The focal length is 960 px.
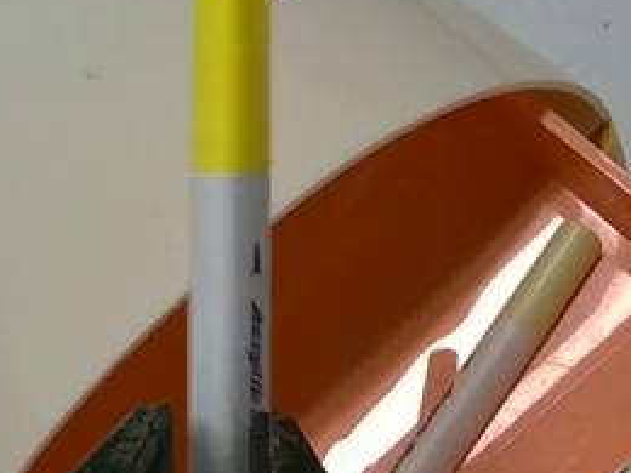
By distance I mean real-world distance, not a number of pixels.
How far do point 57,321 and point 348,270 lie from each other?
76mm

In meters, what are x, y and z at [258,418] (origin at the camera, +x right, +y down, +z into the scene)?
(-0.008, 0.027, 0.138)

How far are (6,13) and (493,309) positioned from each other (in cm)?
14.4

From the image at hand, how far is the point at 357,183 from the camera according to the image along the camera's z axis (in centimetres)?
23.0

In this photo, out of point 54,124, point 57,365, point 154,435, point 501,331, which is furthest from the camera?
point 501,331

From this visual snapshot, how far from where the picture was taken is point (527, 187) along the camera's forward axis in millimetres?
252

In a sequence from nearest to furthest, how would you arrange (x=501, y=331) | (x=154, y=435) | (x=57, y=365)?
(x=154, y=435), (x=57, y=365), (x=501, y=331)

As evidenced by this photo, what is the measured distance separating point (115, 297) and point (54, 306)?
1.6cm

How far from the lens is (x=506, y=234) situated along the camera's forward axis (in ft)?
0.832

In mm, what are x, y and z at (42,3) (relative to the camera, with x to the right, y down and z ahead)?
(-68, -58, 238)

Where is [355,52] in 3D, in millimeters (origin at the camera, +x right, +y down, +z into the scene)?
(9, -41, 221)

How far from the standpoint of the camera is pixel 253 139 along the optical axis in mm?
141

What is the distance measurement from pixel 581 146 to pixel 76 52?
0.121 meters

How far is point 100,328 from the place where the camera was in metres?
0.193

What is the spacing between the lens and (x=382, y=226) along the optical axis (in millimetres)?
238

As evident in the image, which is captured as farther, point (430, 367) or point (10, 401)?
point (430, 367)

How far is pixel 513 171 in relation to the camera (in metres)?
0.246

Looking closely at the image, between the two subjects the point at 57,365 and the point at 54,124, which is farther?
the point at 54,124

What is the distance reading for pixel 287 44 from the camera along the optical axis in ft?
0.723

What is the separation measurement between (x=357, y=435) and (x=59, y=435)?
85mm

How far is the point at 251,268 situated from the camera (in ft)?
0.468

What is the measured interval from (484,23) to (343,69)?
7.0 cm

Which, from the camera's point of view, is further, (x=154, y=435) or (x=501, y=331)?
(x=501, y=331)
